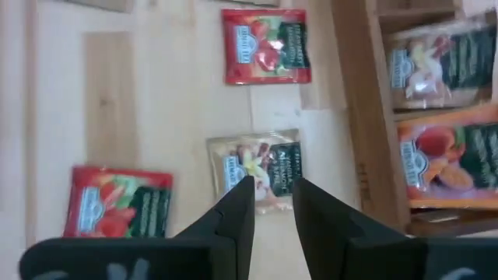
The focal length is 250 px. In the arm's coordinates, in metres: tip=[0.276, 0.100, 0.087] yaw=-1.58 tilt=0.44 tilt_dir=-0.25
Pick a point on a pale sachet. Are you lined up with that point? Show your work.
Pale sachet: at (255, 163)
Spot straight below the gripper: (250, 172)
Error right in the image ≈ 0.005 m
Error up in the image ≈ 0.007 m
Image right, in the arm's axes = (cos(yaw), sin(yaw)) = (cos(-1.58), sin(-1.58)) = (-0.009, -1.000)
Image up, in the arm's axes = (-sin(yaw), cos(yaw)) = (1.000, -0.009)
Move = error right × image right + error up × image up = 0.005 × (-0.009, -1.000) + 0.007 × (1.000, -0.009) = (0.007, -0.005) m
Target = tip + move = (0.276, 0.100) + (0.007, -0.005) = (0.283, 0.095) m
Length of the move = √(0.007² + (-0.005)²) = 0.009 m
Lined up (within 0.02 m)? 0.009 < 0.02, so yes
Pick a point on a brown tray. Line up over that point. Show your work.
Brown tray: at (361, 116)
Spot straight below the gripper: (250, 172)
Error right in the image ≈ 0.090 m
Error up in the image ≈ 0.045 m
Image right, in the arm's axes = (cos(yaw), sin(yaw)) = (cos(-1.58), sin(-1.58)) = (-0.009, -1.000)
Image up, in the arm's axes = (-sin(yaw), cos(yaw)) = (1.000, -0.009)
Move = error right × image right + error up × image up = 0.090 × (-0.009, -1.000) + 0.045 × (1.000, -0.009) = (0.044, -0.090) m
Target = tip + move = (0.276, 0.100) + (0.044, -0.090) = (0.320, 0.010) m
Length of the move = √(0.044² + (-0.090)²) = 0.100 m
Lined up already (within 0.02 m)? 0.100 ≥ 0.02, so no
